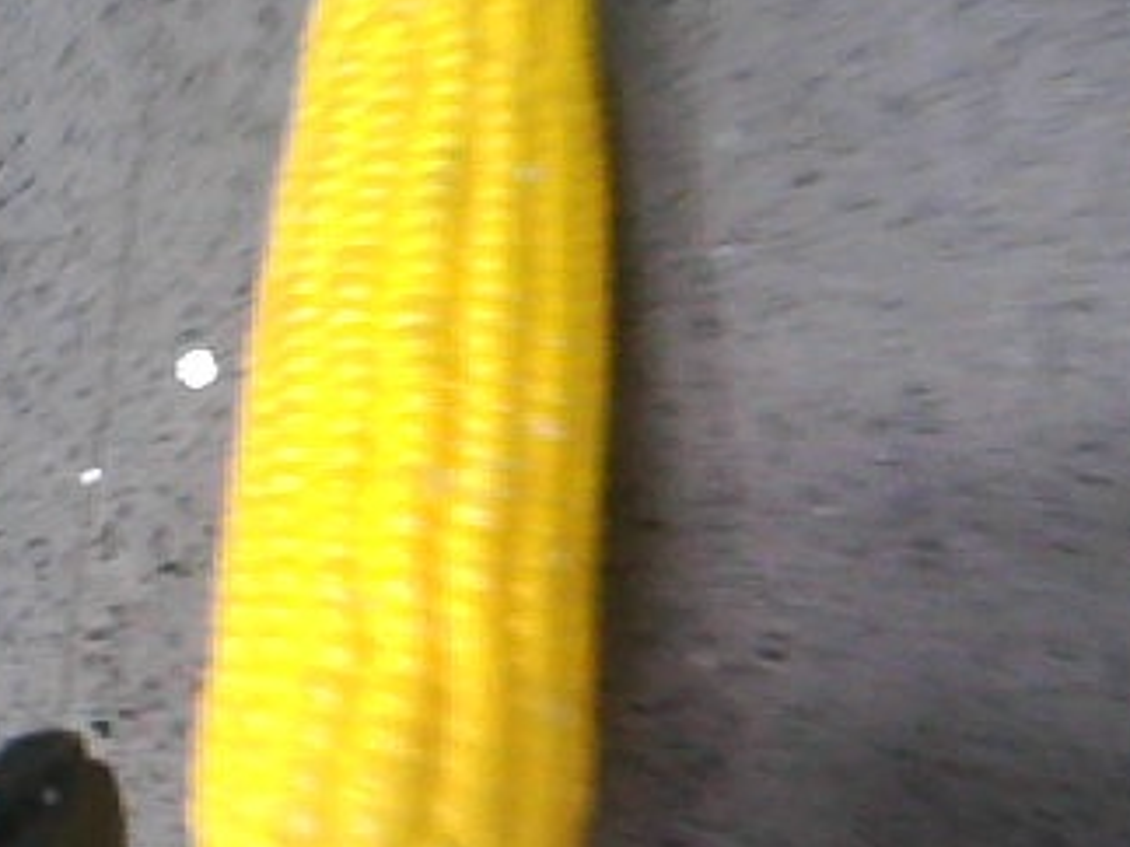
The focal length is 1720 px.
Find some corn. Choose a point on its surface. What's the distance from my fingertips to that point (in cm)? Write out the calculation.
Where the fingertips would meet: at (655, 845), depth ≈ 11.7 cm
Corn: at (393, 736), depth ≈ 19.4 cm
Forward = object depth − fingertip depth = 19.4 − 11.7 = 7.7 cm
Right of the fingertips ≈ -2.7 cm
Down from the fingertips ≈ 0.9 cm
Total distance = √(forward² + right² + down²) = √(7.7² + (-2.7)² + 0.9²) = 8.2 cm
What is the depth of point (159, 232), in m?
0.28
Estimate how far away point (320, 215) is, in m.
0.22
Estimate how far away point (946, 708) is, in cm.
23.7
